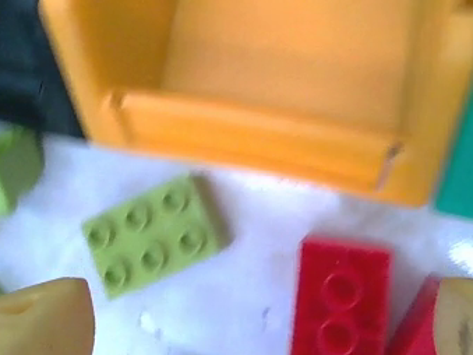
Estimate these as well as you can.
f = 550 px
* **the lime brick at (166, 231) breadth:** 3 centimeters
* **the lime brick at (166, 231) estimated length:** 5 centimeters
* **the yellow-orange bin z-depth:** 23 centimeters
